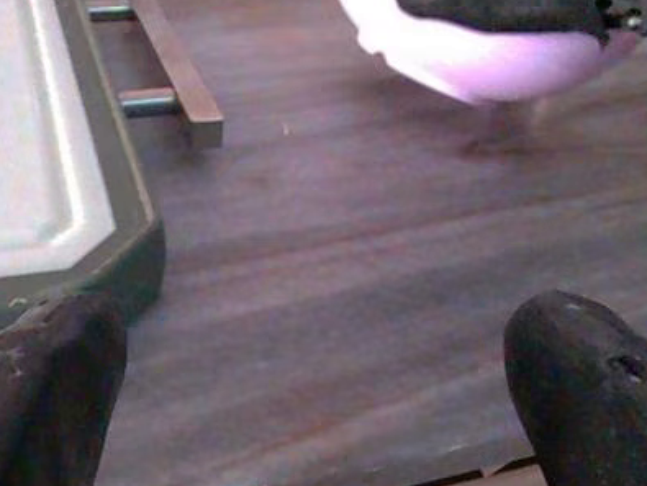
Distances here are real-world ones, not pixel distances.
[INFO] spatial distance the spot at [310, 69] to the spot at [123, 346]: 21.0cm
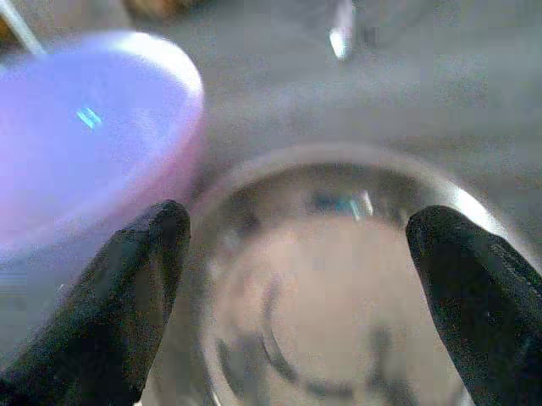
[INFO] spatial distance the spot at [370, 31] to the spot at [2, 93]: 26.1cm
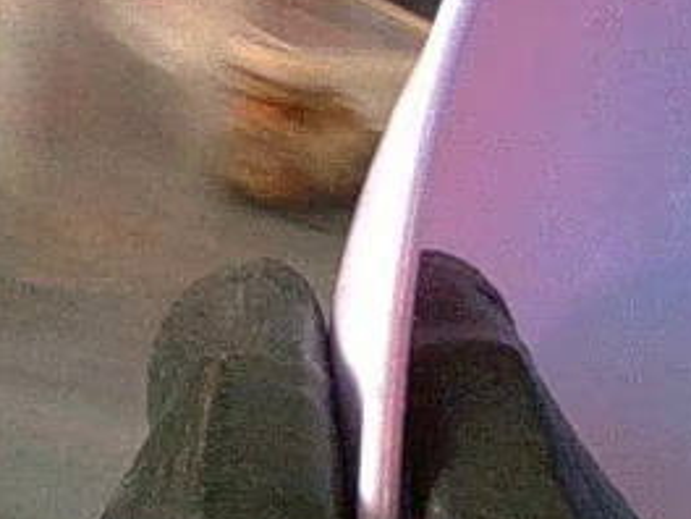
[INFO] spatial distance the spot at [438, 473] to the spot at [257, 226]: 30.2cm
